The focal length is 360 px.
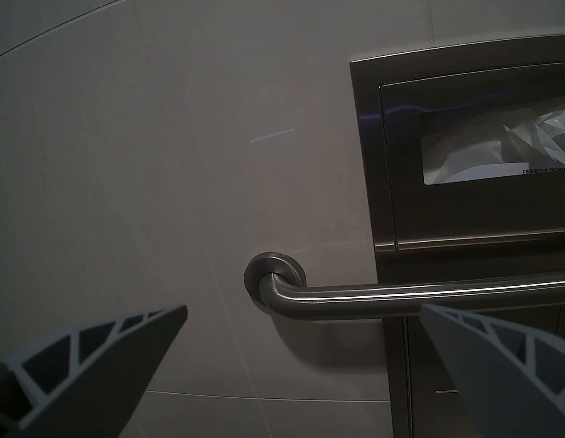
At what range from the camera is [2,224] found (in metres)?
0.55

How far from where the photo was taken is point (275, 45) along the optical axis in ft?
1.14

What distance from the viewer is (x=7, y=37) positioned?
407 millimetres

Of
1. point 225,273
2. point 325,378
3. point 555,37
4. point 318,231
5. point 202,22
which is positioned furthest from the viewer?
point 325,378

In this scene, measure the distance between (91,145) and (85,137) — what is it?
0.045 feet

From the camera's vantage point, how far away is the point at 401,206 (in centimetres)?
38.0

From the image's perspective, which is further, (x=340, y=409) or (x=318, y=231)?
(x=340, y=409)

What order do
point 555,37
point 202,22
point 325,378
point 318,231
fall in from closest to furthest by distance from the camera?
1. point 555,37
2. point 202,22
3. point 318,231
4. point 325,378

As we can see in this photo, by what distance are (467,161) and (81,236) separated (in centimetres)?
52.6

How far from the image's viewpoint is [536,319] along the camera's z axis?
15.62 inches

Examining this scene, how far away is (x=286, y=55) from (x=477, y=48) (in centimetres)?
18.4

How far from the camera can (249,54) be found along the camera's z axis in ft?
1.17

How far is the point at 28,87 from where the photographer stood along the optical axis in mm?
430

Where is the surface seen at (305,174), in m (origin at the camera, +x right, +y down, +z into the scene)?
(0.026, -0.050, 0.396)

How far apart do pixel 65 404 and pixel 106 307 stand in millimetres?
564

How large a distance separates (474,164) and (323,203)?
0.555 ft

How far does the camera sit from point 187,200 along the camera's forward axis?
0.44 meters

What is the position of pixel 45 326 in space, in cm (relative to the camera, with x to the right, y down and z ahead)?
(-45.0, 20.4, 63.2)

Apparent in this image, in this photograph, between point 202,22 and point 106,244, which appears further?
point 106,244

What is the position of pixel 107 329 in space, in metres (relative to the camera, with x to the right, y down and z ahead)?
(-0.045, 0.028, 0.088)

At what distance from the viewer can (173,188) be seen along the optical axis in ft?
1.45

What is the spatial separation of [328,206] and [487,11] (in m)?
0.25
